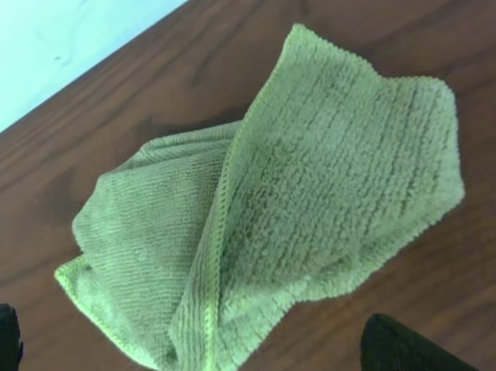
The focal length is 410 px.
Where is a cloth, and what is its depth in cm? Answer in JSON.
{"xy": [257, 209], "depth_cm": 15.5}
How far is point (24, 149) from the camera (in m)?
0.278
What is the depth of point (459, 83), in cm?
18.1
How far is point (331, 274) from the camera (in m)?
0.162
